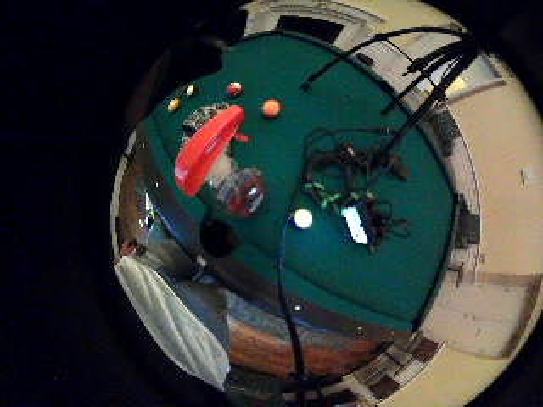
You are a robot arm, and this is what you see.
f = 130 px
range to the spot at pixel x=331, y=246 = 38 centimeters.
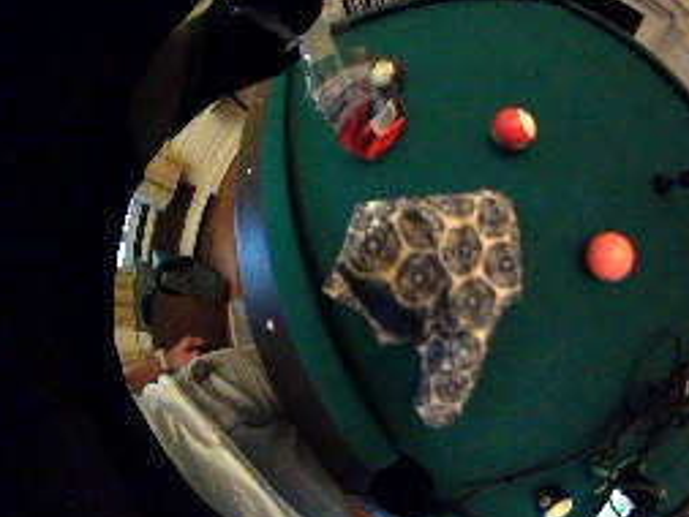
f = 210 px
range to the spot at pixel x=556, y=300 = 14 centimeters.
